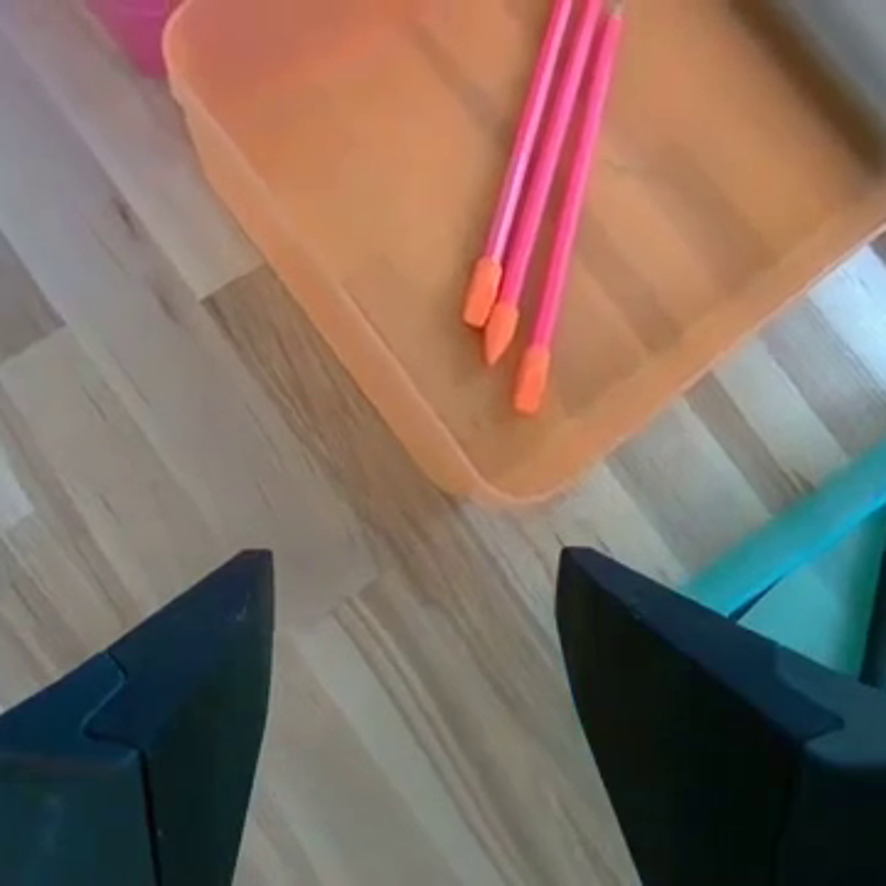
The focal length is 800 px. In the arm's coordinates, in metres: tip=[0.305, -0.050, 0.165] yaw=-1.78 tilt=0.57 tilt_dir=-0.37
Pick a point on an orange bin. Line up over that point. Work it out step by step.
Orange bin: at (360, 294)
Going straight down, the gripper lands at: (328, 601)
Gap right in the image ≈ 0.011 m
Gap up in the image ≈ 0.116 m
Image right, in the arm's axes = (cos(yaw), sin(yaw)) = (cos(-1.78), sin(-1.78)) = (-0.208, -0.978)
Image up, in the arm's axes = (-sin(yaw), cos(yaw)) = (0.978, -0.208)
Move = gap right * image right + gap up * image up = 0.011 * (-0.208, -0.978) + 0.116 * (0.978, -0.208) = (0.111, -0.035) m
Goal = tip + move = (0.305, -0.050) + (0.111, -0.035) = (0.416, -0.085) m
Distance to move = sqrt(0.111^2 + (-0.035)^2) = 0.116 m
Already lined up (within 0.02 m)? 0.116 >= 0.02, so no
